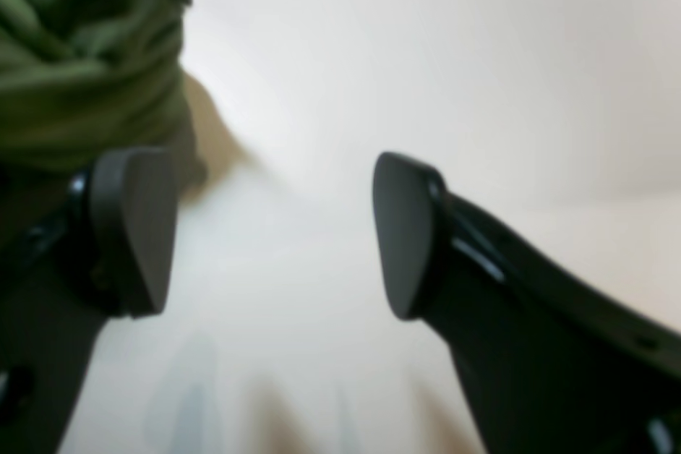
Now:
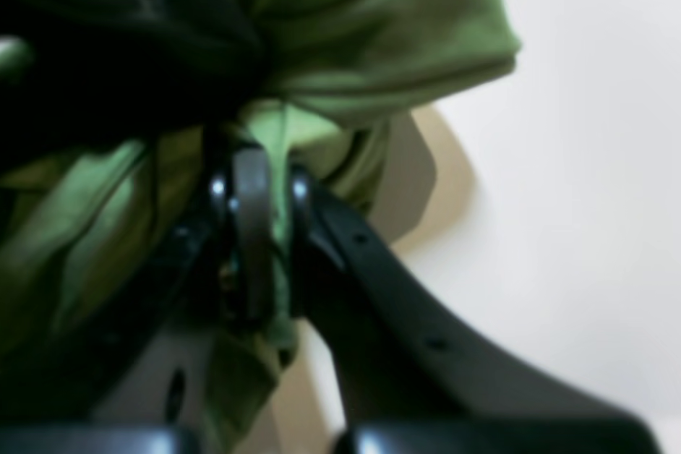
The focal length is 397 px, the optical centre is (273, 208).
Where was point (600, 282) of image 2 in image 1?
[371, 145]
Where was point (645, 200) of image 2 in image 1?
[393, 82]
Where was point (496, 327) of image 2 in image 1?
[304, 196]
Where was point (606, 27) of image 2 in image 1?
out of view
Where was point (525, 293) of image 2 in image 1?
[321, 167]
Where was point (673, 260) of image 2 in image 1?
[419, 117]
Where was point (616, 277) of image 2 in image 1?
[382, 139]
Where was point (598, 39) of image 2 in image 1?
out of view
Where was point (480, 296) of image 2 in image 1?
[289, 178]
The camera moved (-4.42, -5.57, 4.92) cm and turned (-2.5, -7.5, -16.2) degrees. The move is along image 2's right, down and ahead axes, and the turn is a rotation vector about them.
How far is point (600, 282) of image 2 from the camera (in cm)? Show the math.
In image 1: (371, 145)
Lens distortion: small
Corrected for the turn = (371, 145) rotated by (2.5, 7.5, 16.2) degrees = (446, 163)
Shift in x = 446 - 600 = -154 px
Pixels from centre = 446 - 273 = 173 px
Depth = (focal length * move right - pixels from centre * move ahead) / shift = (397 * (-4.42) - 173 * 4.92) / (-154) = (-1754.74 - 851.16) / (-154) = -2605.9 / (-154) = 16.9 cm
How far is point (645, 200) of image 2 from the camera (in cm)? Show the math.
In image 1: (393, 82)
Lens distortion: small
Corrected for the turn = (393, 82) rotated by (2.5, 7.5, 16.2) degrees = (490, 104)
Shift in x = 490 - 645 = -155 px
Pixels from centre = 490 - 273 = 217 px
Depth = (focal length * move right - pixels from centre * move ahead) / shift = (397 * (-4.42) - 217 * 4.92) / (-155) = (-1754.74 - 1067.64) / (-155) = -2822.38 / (-155) = 18.2 cm
